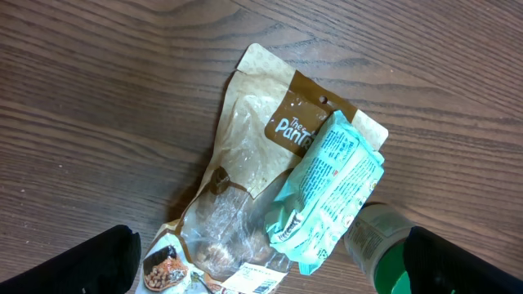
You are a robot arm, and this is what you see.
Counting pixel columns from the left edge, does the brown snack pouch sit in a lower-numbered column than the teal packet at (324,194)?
yes
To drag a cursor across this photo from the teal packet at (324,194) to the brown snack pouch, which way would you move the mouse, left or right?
left
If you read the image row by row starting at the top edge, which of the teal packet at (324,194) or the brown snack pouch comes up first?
the teal packet
